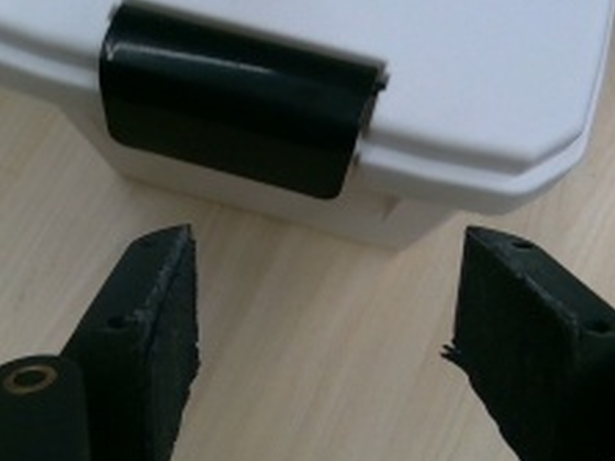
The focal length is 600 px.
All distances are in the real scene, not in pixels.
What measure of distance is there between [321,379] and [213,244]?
0.080 meters

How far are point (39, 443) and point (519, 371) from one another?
63 millimetres

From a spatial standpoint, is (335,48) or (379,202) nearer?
(335,48)

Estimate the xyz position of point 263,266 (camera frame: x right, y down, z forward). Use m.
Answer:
(-0.021, 0.017, 0.282)

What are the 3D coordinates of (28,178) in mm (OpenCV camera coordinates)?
(-137, -26, 288)

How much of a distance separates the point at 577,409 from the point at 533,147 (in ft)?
0.282

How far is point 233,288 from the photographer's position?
0.916 feet

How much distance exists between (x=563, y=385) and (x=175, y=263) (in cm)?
5.6

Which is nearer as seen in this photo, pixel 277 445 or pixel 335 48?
pixel 335 48

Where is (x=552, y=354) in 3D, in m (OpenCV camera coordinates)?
(0.031, 0.016, 0.078)

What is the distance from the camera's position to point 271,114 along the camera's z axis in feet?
0.480

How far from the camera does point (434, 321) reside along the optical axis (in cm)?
28.0

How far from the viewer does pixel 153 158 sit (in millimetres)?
234

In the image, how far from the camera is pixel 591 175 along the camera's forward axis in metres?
0.302

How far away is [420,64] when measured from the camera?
0.150 metres

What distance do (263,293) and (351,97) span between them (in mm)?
150

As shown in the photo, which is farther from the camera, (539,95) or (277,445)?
(277,445)

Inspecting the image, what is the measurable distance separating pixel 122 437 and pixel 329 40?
110 millimetres

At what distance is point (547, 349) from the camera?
0.079 m

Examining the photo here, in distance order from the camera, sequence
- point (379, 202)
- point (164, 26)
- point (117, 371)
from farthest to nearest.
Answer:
point (379, 202)
point (164, 26)
point (117, 371)

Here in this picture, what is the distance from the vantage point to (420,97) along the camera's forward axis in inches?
5.83

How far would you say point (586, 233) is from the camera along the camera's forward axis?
29.4 centimetres

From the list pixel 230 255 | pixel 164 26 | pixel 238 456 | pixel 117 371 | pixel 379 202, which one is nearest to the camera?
pixel 117 371
